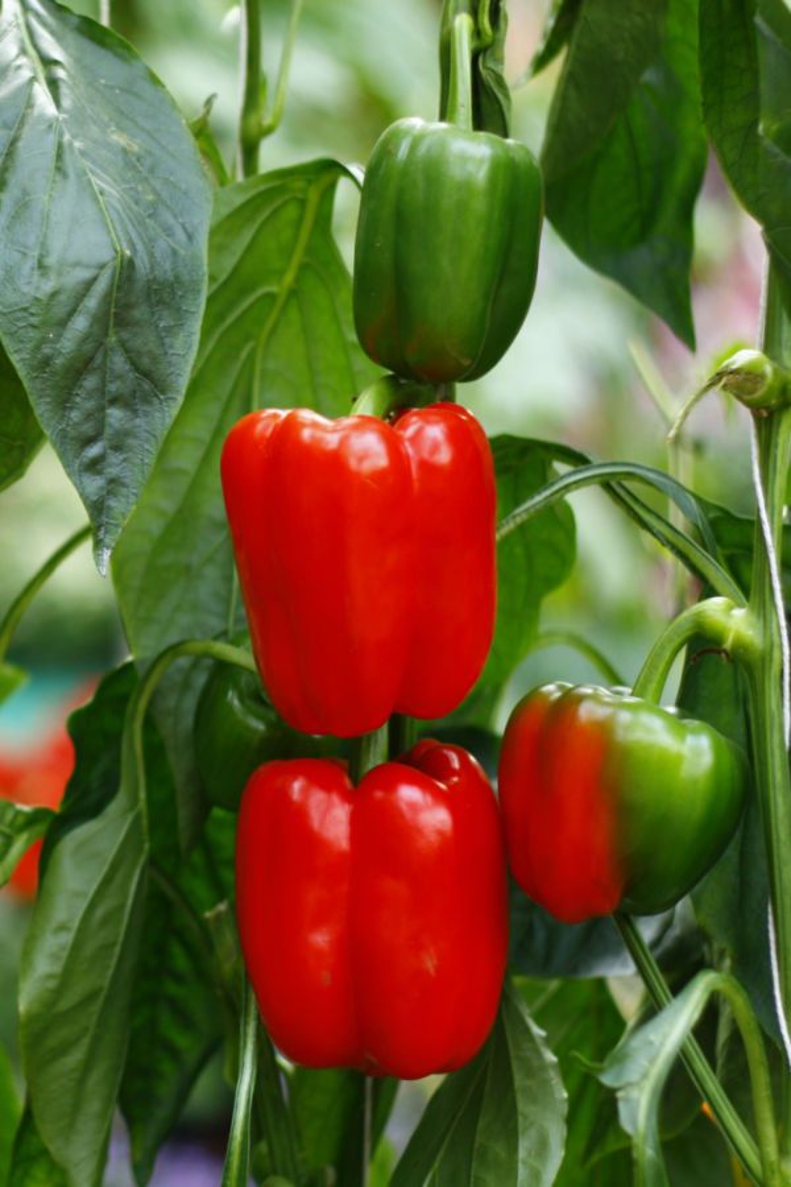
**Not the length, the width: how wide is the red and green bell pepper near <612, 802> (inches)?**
3.0

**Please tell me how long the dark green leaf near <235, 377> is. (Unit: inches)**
10.2

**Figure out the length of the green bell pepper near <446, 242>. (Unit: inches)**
4.6

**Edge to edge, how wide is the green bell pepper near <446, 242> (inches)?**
2.3

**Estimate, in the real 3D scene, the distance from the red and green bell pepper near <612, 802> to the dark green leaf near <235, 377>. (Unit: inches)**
9.8

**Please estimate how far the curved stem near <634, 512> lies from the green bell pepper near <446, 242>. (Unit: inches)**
5.2

